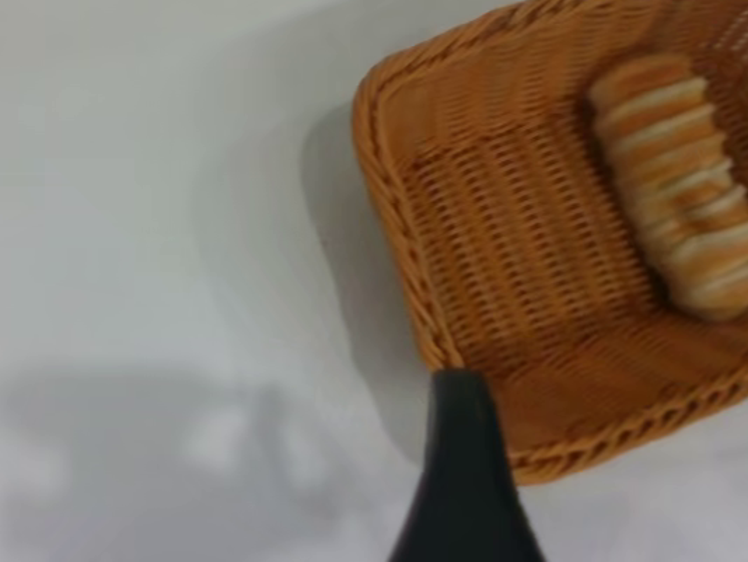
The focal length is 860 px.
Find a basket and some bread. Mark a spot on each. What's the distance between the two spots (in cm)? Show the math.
Basket: pixel (482, 252), depth ~ 42.6 cm
Bread: pixel (685, 203), depth ~ 40.8 cm
Gap across the image ~ 9.5 cm
Depth gap = 42.6 - 40.8 = 1.8 cm
Distance = sqrt(gap across the image**2 + depth gap**2) = sqrt(9.5**2 + 1.8**2) = 9.7 cm
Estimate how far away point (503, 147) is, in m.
0.442
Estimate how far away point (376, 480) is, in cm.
41.2
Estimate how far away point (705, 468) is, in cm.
10.0
